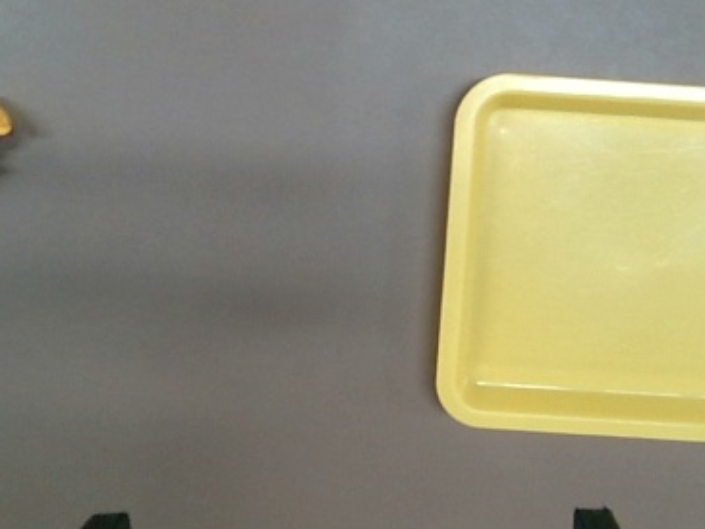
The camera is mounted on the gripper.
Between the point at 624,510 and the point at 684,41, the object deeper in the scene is the point at 624,510.
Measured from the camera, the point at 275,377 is 60.2 centimetres away.
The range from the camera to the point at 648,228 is 55.2 centimetres.
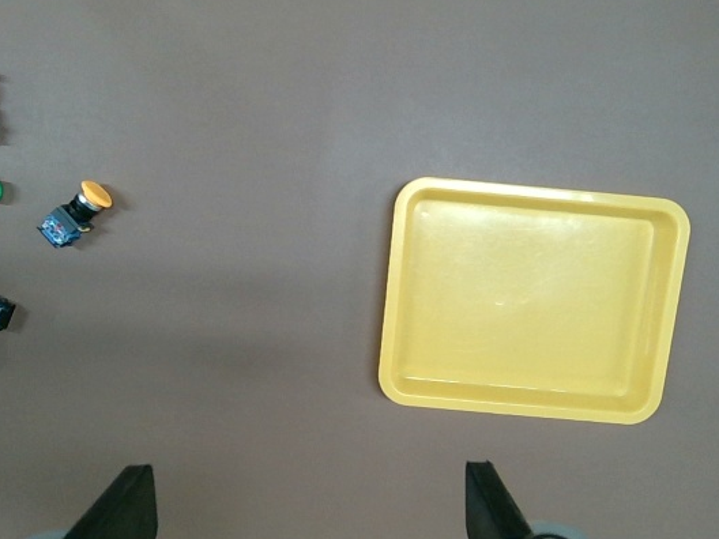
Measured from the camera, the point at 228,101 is 60.4 centimetres away.
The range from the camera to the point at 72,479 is 64.8 centimetres.
